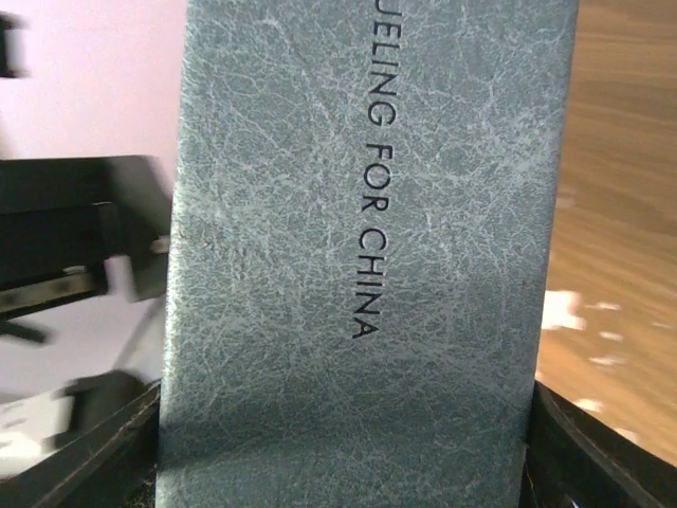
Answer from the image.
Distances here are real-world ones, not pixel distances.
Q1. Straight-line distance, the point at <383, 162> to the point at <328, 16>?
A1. about 2.5 centimetres

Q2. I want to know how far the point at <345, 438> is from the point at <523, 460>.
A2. about 3.0 centimetres

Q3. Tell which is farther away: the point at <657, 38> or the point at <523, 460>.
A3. the point at <657, 38>

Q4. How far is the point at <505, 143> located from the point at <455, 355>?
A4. about 3.8 centimetres

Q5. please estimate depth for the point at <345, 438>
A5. about 7.3 centimetres

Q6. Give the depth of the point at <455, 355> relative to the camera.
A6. about 7.3 centimetres

